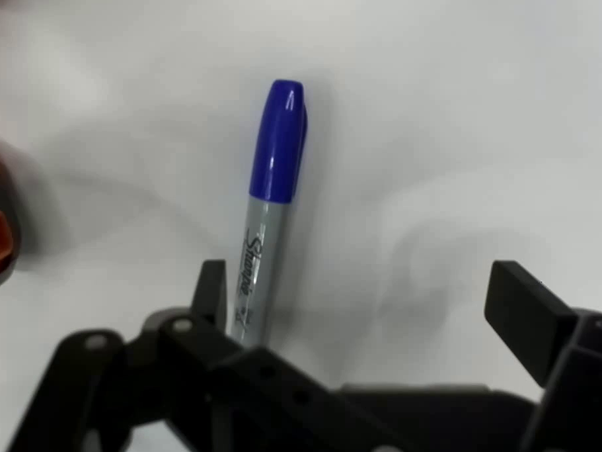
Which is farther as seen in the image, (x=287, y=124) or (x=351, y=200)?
(x=351, y=200)

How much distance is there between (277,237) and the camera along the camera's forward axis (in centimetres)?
20.1

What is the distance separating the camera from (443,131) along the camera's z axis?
21.8cm

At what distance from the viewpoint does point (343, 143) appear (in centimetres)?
21.5

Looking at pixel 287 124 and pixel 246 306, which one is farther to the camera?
pixel 246 306

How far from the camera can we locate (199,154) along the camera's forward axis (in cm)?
20.9

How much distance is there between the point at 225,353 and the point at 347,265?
13.5 cm

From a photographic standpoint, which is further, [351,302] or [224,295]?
[351,302]

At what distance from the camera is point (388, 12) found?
20.3cm

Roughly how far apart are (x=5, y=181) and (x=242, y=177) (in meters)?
0.103

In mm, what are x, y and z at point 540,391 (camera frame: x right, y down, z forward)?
(120, 83, 255)

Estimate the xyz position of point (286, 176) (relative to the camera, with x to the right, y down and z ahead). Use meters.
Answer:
(-0.006, -0.020, 0.193)

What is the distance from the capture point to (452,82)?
213 millimetres

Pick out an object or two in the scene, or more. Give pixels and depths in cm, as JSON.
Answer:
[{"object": "marker", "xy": [266, 211], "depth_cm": 19.6}]

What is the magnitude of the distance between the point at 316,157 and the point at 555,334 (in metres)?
0.118

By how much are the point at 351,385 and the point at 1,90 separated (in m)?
0.209

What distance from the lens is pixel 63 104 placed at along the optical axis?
7.78 inches

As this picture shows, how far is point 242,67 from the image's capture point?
0.202 m
